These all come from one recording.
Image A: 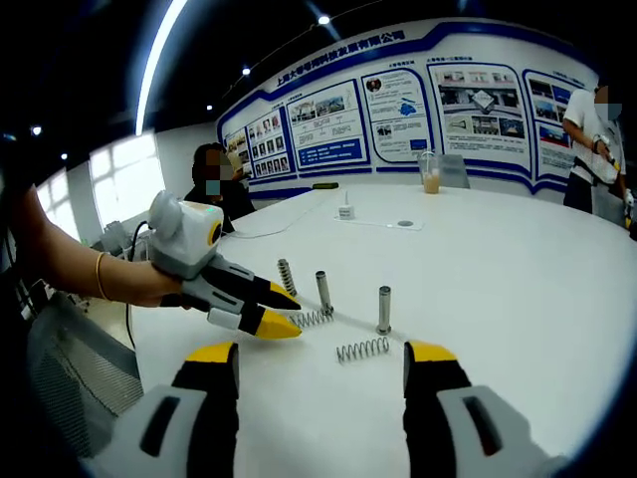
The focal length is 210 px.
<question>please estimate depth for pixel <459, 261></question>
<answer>30 centimetres</answer>
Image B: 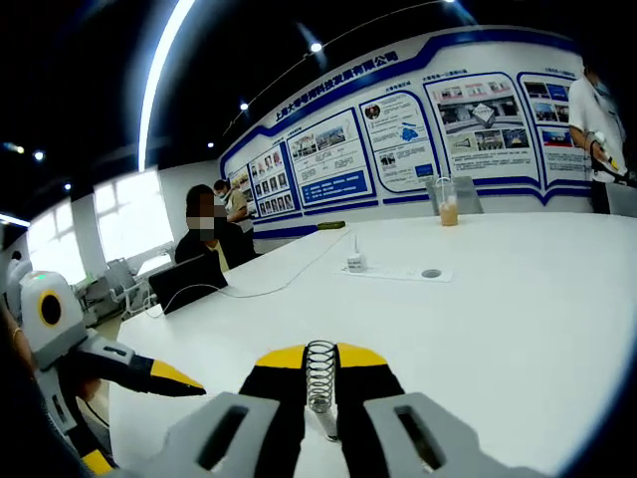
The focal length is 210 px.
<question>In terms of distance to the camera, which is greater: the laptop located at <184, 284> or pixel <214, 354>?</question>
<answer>the laptop located at <184, 284></answer>
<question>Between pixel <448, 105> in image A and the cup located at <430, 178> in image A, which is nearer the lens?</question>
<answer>the cup located at <430, 178> in image A</answer>
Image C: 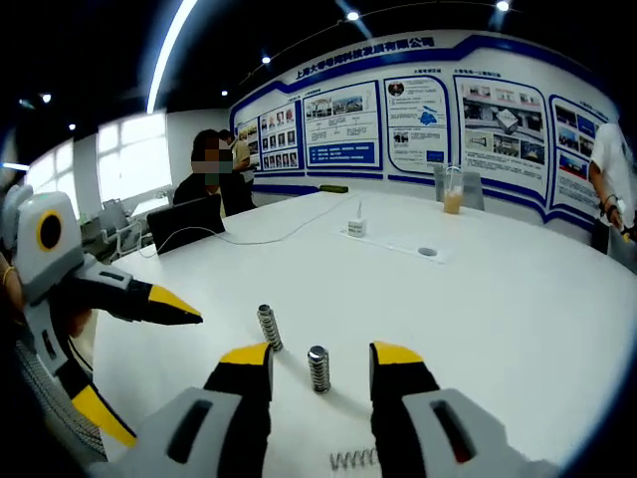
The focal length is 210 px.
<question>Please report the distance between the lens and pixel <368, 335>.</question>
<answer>22 centimetres</answer>
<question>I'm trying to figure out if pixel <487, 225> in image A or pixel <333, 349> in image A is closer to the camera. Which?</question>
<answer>pixel <333, 349> in image A</answer>
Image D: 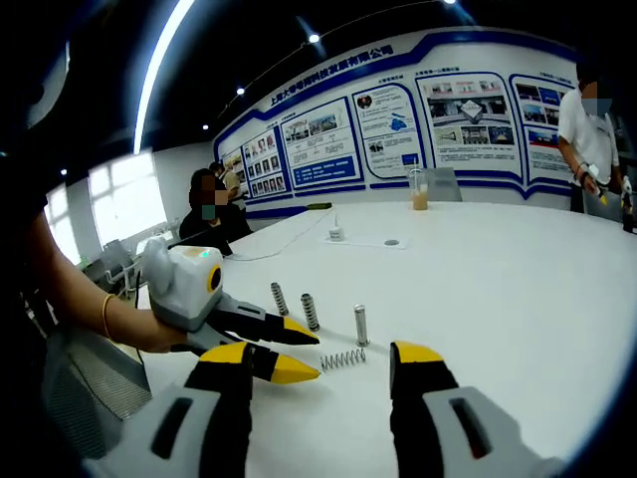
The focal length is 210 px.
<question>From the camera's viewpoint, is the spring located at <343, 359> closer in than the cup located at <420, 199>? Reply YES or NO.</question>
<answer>YES</answer>
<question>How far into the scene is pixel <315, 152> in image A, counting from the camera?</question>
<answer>266 centimetres</answer>
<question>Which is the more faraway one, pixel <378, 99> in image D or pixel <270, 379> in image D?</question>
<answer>pixel <378, 99> in image D</answer>
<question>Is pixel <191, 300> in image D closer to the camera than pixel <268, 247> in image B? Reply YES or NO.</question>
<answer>YES</answer>
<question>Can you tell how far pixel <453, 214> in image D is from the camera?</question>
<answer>67 centimetres</answer>
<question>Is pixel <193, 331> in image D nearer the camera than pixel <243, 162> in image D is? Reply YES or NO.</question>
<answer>YES</answer>
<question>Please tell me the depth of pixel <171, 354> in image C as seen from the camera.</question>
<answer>18 centimetres</answer>
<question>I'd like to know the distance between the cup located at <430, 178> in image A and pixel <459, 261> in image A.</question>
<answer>55 centimetres</answer>
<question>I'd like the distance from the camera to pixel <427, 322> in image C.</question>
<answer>22 centimetres</answer>
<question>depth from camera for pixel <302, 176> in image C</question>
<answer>302 centimetres</answer>
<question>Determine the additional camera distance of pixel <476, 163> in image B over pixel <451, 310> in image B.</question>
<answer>117 centimetres</answer>
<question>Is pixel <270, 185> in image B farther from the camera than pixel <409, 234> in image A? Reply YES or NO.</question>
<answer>YES</answer>
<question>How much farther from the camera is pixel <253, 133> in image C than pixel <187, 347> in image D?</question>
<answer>328 centimetres</answer>
